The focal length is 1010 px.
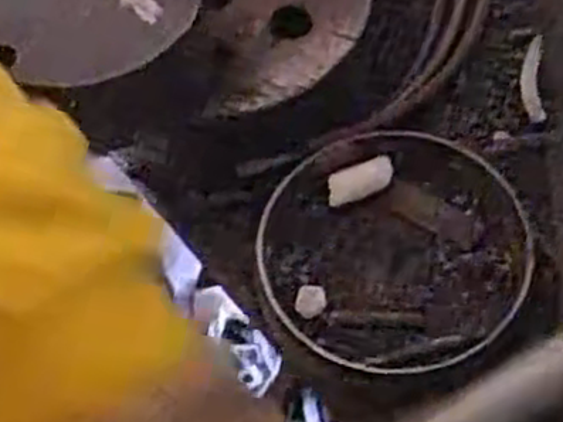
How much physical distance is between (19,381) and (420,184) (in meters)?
0.179

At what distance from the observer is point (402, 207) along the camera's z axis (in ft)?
1.162

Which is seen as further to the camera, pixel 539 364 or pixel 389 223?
pixel 389 223

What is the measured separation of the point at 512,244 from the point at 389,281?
1.74 inches

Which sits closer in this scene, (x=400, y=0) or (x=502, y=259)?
(x=502, y=259)

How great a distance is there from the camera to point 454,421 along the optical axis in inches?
11.83

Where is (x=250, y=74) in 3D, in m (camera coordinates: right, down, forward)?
(-0.010, -0.045, 0.333)

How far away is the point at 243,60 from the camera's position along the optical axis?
1.103 ft

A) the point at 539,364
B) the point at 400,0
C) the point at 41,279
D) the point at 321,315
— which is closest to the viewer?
the point at 41,279

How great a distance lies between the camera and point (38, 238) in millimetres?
219

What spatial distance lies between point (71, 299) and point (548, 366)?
15.9cm

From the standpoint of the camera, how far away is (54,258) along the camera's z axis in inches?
8.54

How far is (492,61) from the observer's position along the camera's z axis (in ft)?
1.258

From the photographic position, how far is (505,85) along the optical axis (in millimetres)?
375

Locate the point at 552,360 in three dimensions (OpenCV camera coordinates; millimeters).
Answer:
(83, 46, 308)

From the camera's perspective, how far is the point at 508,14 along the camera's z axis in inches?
15.55

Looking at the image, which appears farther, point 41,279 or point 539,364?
point 539,364

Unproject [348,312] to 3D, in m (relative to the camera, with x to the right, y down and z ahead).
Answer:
(0.022, 0.034, 0.339)

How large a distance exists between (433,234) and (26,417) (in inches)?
6.83

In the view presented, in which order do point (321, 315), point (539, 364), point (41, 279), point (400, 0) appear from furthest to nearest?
point (400, 0), point (321, 315), point (539, 364), point (41, 279)

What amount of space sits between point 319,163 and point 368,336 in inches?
2.52

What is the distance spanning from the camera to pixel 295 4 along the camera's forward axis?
0.355 m

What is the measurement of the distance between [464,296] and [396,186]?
0.046 m
